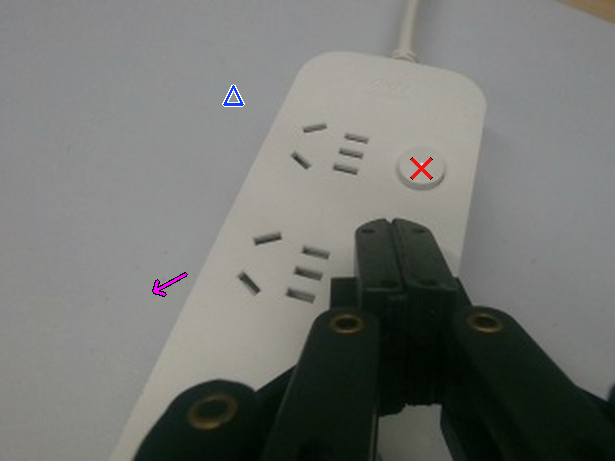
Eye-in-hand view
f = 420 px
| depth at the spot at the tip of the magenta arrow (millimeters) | 147 |
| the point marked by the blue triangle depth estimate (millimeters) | 189 |
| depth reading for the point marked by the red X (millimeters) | 123 |
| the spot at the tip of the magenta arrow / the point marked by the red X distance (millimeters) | 98 |
